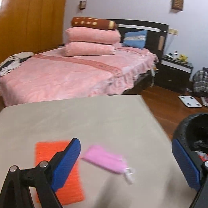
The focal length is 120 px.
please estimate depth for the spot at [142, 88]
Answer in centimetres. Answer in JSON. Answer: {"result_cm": 153.3}
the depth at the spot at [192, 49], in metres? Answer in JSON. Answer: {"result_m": 1.481}
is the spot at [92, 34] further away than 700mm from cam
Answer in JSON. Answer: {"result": true}
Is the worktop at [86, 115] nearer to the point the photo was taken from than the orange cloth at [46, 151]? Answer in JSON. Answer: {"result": false}
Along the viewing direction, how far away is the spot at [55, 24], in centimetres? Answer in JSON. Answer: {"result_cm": 272.6}
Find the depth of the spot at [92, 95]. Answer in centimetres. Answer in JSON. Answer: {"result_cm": 74.2}
